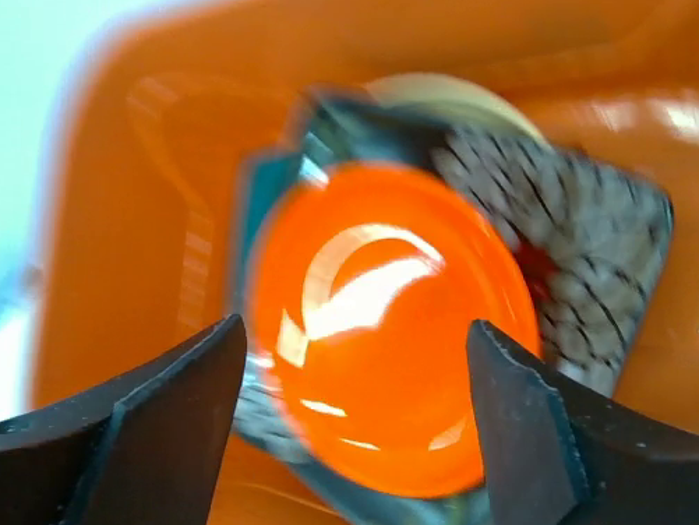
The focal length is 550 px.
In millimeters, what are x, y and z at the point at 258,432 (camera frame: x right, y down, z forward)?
(-51, 96, 309)

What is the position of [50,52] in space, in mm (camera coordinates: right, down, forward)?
(-254, -179, 478)

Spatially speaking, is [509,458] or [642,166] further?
[642,166]

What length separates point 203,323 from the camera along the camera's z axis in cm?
40.5

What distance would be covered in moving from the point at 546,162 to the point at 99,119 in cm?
26.1

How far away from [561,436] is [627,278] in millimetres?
139

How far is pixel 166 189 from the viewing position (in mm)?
378

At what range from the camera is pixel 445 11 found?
23.9 cm

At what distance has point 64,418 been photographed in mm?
82

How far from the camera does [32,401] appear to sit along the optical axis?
0.318 meters

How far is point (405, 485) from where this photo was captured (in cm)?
24.2

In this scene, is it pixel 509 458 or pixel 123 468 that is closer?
pixel 123 468

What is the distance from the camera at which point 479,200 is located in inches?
9.13

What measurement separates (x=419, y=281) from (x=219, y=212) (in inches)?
8.46

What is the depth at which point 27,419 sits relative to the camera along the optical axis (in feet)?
0.272

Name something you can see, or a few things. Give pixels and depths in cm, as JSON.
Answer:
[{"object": "red plate", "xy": [392, 398], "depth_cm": 24.9}]

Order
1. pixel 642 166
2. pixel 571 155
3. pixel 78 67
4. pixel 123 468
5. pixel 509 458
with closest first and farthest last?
1. pixel 123 468
2. pixel 509 458
3. pixel 571 155
4. pixel 642 166
5. pixel 78 67

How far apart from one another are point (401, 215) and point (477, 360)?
12.3cm
